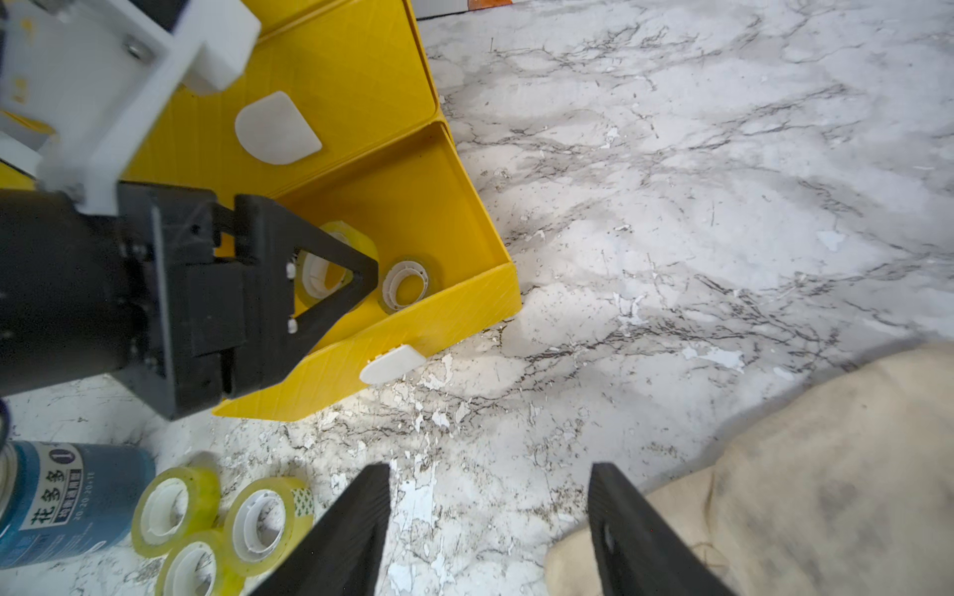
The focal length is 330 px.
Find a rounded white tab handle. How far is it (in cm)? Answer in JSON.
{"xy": [393, 364], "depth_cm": 20.5}
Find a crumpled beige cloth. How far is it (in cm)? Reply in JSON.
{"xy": [826, 465], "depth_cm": 16.6}
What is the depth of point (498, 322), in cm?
24.0
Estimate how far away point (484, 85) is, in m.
0.346
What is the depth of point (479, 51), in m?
0.371
